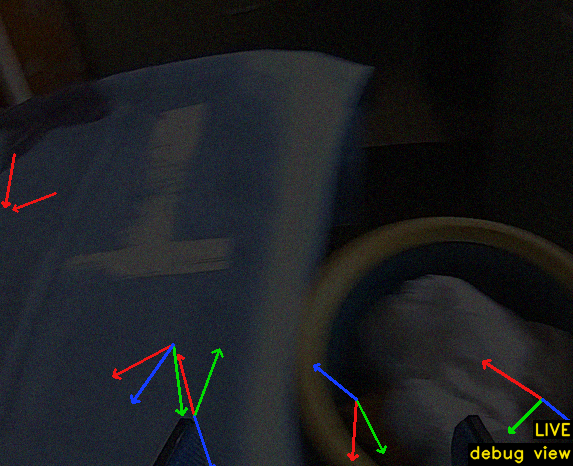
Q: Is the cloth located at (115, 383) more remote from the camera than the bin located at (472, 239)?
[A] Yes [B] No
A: [B] No
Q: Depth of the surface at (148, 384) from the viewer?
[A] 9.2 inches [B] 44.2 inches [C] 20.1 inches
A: [A] 9.2 inches
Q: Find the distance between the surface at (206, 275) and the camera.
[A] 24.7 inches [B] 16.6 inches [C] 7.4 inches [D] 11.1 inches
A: [D] 11.1 inches
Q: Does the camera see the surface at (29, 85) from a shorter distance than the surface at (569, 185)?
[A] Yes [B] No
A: [B] No
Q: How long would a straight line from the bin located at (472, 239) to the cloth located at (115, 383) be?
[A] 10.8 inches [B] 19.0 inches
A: [A] 10.8 inches
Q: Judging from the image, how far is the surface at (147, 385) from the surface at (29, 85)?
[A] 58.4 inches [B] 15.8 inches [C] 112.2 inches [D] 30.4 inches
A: [A] 58.4 inches
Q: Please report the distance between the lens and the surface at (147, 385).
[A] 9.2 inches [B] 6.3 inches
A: [A] 9.2 inches
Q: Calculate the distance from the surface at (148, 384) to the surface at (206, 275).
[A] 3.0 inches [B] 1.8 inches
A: [A] 3.0 inches
